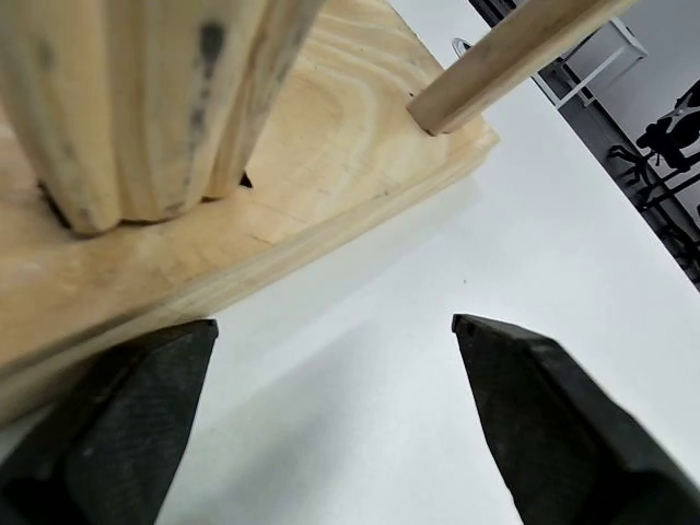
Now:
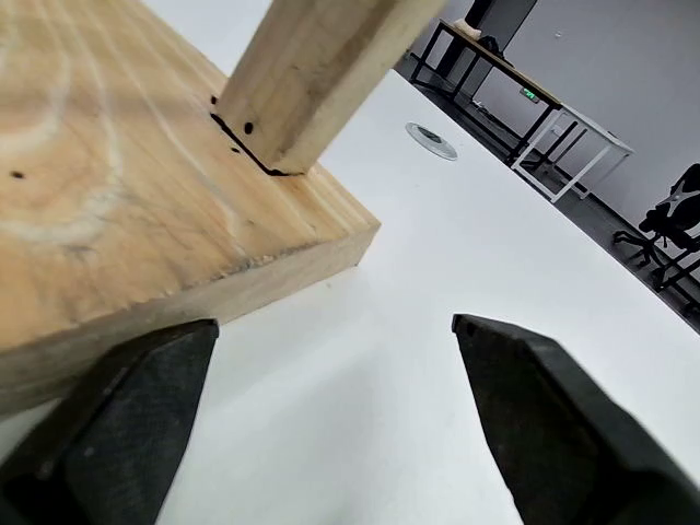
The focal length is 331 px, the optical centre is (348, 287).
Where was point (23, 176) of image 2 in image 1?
moved
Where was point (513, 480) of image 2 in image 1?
on the gripper
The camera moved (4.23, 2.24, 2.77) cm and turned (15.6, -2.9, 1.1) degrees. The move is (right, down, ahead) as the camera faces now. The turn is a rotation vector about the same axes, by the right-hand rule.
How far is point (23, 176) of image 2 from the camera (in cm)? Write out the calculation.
Same point in image 1: it moved, so can't triangulate
Depth by eye ≈ 8.3 cm
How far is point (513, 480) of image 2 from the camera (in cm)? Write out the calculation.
Same point in image 1: it moves with the camera, so can't triangulate
Depth by eye ≈ 6.9 cm
